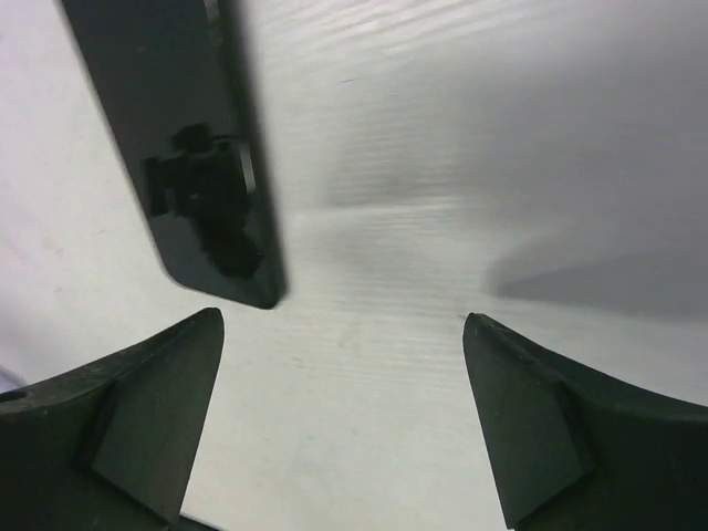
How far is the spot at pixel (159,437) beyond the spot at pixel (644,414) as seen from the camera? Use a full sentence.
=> Taking the spot at pixel (644,414) as the reference, the spot at pixel (159,437) is farther away by 3.9cm.
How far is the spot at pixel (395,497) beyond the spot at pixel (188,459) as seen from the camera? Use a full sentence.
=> Taking the spot at pixel (188,459) as the reference, the spot at pixel (395,497) is farther away by 14.8cm.
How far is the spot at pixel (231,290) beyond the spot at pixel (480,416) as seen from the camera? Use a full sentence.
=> Taking the spot at pixel (480,416) as the reference, the spot at pixel (231,290) is farther away by 7.7cm.
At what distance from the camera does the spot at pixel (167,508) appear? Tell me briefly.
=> The spot at pixel (167,508) sits 10.4cm from the camera.
